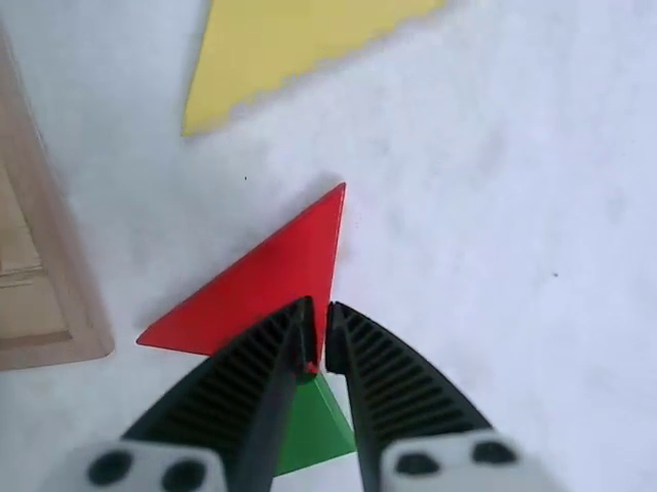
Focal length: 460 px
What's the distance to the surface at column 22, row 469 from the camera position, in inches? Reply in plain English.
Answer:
The surface at column 22, row 469 appears at a camera distance of 7.9 inches.
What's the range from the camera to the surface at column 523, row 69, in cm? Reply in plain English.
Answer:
The surface at column 523, row 69 has a depth from the camera of 13.9 centimetres.
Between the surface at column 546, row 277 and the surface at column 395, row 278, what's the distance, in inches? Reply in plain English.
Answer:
The Euclidean distance from the surface at column 546, row 277 to the surface at column 395, row 278 measures 2.0 inches.
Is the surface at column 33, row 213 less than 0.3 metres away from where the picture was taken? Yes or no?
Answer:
Yes
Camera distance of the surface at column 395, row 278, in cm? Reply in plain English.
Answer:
In this image, the depth of the surface at column 395, row 278 is roughly 16.3 centimetres.
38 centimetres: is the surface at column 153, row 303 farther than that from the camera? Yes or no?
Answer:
No
